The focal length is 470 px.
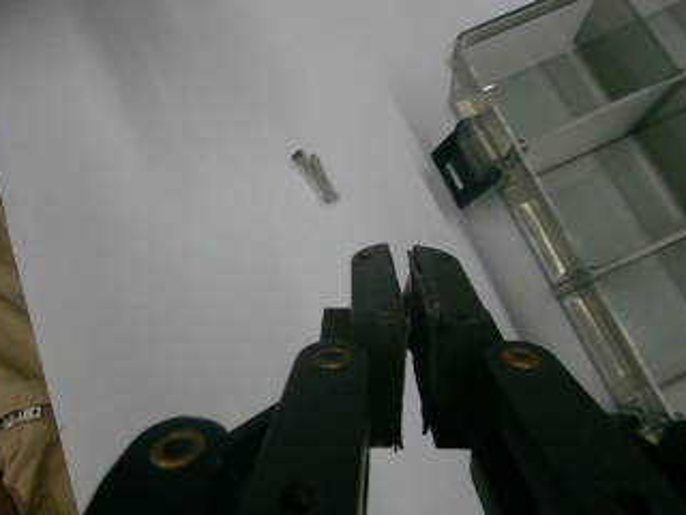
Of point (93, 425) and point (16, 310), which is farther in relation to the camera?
point (16, 310)

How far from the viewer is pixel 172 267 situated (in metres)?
0.208

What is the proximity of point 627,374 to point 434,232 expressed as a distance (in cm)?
8.8

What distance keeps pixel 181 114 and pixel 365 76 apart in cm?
9.0

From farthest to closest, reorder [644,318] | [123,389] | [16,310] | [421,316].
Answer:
[16,310] → [123,389] → [644,318] → [421,316]

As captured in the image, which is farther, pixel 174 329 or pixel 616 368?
pixel 174 329

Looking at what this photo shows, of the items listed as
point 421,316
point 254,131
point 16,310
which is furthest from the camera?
point 16,310

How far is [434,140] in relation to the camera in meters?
0.206

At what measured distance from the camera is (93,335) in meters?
0.205

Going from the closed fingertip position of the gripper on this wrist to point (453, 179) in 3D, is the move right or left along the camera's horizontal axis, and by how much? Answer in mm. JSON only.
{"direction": "right", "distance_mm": 33}

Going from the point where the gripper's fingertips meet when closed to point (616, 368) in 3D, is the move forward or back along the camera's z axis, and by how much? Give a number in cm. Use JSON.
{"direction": "forward", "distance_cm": 3.9}

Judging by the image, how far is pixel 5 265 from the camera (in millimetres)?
309

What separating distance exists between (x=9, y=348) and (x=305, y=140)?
0.789 ft

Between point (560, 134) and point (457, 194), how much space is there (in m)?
0.046

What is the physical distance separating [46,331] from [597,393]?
23.0 cm

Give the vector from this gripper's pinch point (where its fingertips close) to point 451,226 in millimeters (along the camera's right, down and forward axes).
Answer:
(33, -20, 84)

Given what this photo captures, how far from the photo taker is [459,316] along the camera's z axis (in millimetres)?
75

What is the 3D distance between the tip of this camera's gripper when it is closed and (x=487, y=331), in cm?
4.0

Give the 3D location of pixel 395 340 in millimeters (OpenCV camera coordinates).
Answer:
(9, 13, 75)

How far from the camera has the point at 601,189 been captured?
0.190 meters

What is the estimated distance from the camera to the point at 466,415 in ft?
0.250

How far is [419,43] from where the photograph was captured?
21.9cm

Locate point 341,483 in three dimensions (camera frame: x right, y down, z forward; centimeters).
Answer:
(0.0, 2.4, 4.9)

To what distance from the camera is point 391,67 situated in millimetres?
218

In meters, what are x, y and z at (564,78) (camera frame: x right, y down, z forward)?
(0.100, -0.080, 0.204)

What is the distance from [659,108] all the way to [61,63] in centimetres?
27.7

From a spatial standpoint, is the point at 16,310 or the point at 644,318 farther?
the point at 16,310
